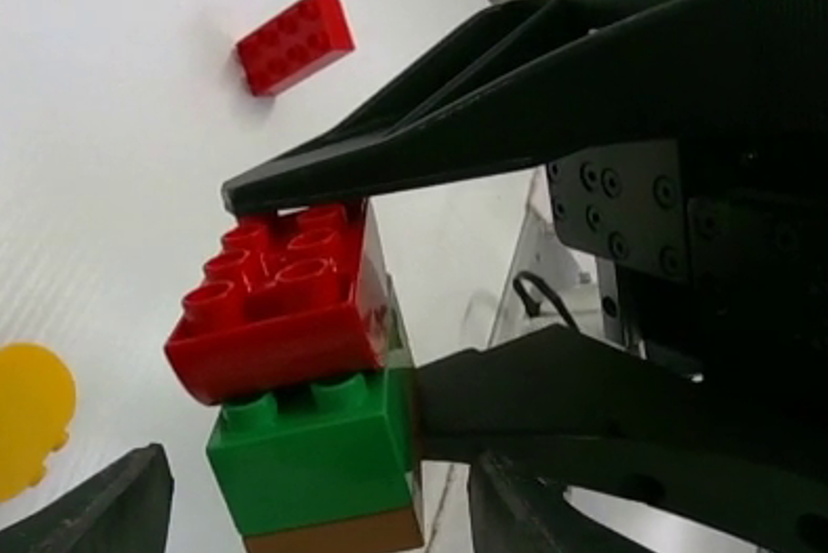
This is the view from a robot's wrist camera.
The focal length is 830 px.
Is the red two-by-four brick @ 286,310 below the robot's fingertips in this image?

no

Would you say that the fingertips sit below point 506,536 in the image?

no

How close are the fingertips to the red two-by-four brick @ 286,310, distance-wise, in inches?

approximately 1.2 in

